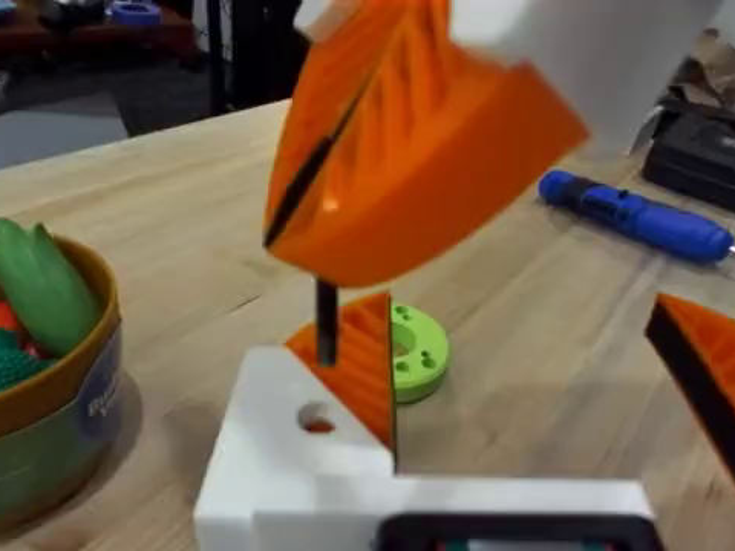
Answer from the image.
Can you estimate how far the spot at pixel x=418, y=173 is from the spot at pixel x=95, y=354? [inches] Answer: 8.5 inches.
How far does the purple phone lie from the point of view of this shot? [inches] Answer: This image doesn't seem to have a purple phone in it.
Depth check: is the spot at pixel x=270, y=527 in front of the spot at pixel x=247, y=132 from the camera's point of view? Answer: Yes.
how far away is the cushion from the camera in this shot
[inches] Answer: I'd need a view that shows the cushion, and this one doesn't.
